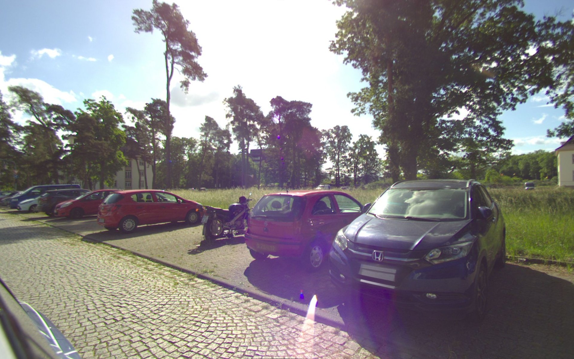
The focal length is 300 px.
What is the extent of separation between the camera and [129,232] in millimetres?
10285

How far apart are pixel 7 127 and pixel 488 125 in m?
93.1

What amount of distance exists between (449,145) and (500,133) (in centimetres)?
386

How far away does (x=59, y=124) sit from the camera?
1738 inches

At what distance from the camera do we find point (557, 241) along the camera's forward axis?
19.9 feet

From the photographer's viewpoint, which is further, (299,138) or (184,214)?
(299,138)

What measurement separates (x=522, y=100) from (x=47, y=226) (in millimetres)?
38003

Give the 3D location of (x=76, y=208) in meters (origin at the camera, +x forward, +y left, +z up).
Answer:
(15.66, 10.80, -1.54)

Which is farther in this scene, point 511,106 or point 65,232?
point 511,106

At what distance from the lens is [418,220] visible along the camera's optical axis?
394 centimetres

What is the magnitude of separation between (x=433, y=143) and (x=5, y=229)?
91.6ft

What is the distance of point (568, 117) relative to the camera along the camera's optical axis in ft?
128

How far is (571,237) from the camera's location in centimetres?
588

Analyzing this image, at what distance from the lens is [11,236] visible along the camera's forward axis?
10.6m

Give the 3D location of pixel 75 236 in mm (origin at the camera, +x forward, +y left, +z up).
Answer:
(10626, 7385, -2014)

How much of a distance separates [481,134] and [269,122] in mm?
42906

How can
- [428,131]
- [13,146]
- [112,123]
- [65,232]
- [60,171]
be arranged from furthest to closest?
1. [13,146]
2. [112,123]
3. [60,171]
4. [428,131]
5. [65,232]

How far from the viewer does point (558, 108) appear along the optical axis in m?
40.4

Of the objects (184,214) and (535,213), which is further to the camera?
(184,214)

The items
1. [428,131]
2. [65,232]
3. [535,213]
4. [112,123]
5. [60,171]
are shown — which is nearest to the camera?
[535,213]

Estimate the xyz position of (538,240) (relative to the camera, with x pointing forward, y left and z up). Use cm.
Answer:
(610, -524, -122)

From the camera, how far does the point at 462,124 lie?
83.1 feet

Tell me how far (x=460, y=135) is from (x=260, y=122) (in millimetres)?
39564
